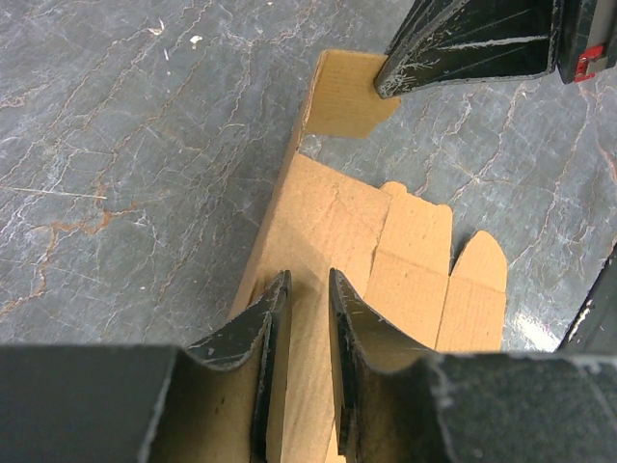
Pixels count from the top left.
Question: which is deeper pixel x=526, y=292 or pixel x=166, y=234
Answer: pixel x=526, y=292

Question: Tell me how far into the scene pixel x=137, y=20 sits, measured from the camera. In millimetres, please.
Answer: 245 millimeters

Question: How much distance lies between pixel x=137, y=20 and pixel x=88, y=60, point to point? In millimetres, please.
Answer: 42 millimeters

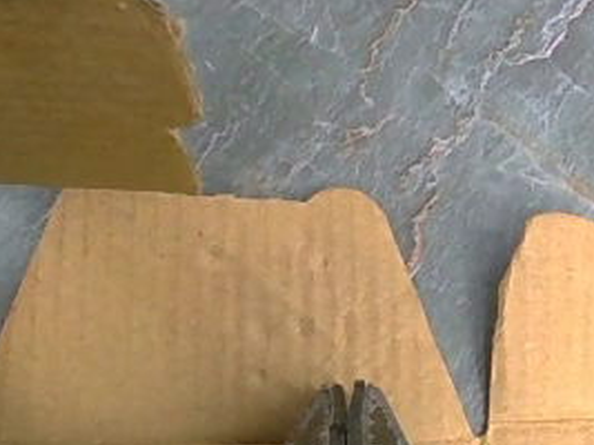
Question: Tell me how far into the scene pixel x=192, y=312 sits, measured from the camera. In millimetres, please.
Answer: 154 millimeters

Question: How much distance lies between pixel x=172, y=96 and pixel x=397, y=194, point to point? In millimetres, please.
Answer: 81 millimeters

